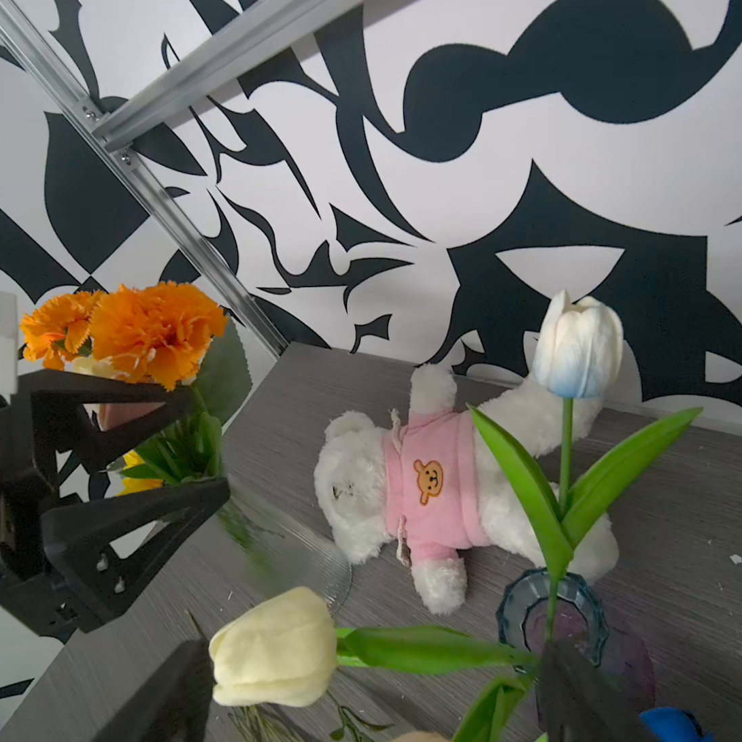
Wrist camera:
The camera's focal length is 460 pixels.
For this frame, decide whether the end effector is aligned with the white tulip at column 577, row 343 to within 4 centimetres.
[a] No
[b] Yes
a
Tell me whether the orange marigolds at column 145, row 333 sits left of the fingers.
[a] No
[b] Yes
b
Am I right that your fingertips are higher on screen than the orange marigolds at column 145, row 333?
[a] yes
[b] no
b
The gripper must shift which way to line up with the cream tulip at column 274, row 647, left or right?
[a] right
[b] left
b
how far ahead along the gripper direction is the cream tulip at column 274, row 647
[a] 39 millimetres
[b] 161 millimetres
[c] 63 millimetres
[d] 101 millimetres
a
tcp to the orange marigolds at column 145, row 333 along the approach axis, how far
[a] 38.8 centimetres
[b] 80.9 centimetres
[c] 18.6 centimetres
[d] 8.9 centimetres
c
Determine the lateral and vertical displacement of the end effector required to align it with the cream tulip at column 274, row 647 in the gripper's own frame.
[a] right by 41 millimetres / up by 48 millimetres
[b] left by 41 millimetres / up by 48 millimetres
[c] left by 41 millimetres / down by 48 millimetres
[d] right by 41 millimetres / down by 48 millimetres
c
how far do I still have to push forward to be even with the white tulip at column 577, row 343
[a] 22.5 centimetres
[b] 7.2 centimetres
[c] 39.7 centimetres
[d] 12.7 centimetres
d
